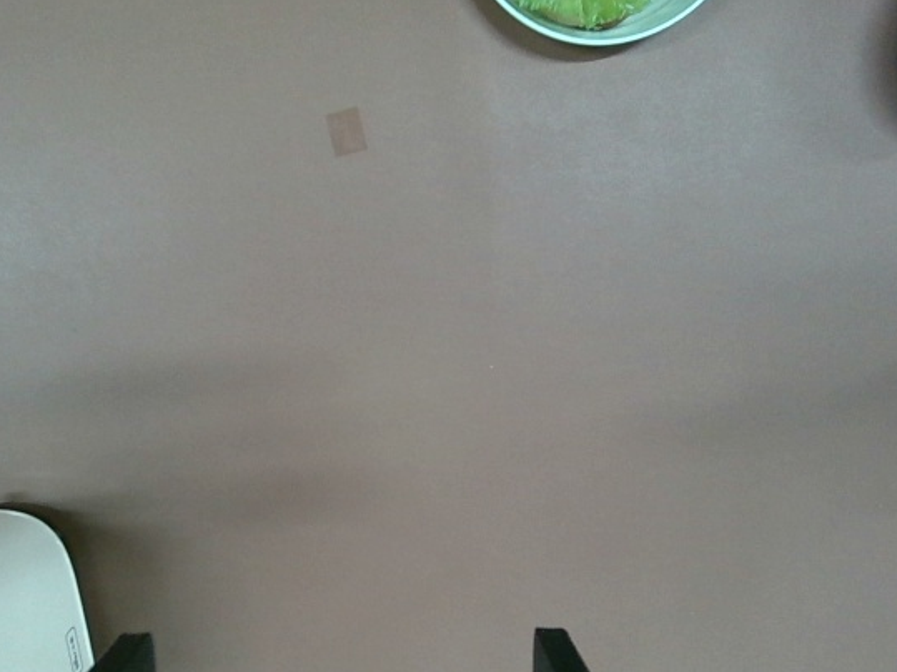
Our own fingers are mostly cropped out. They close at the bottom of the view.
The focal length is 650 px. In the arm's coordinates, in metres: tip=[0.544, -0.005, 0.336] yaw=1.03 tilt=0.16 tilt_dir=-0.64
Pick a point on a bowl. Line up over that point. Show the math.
Bowl: at (654, 19)
Spot straight below the gripper: (380, 371)
Offset right in the image ≈ 0.187 m
Offset up in the image ≈ 0.236 m
Image right, in the arm's axes = (cos(yaw), sin(yaw)) = (cos(1.03), sin(1.03)) = (0.515, 0.857)
Image up, in the arm's axes = (-sin(yaw), cos(yaw)) = (-0.857, 0.515)
Move = offset right · image right + offset up · image up = 0.187 · (0.515, 0.857) + 0.236 · (-0.857, 0.515) = (-0.106, 0.282) m
Target = tip + move = (0.544, -0.005) + (-0.106, 0.282) = (0.438, 0.277) m
Length of the move = √((-0.106)² + 0.282²) = 0.301 m
Already lined up (within 0.02 m)? 0.301 ≥ 0.02, so no
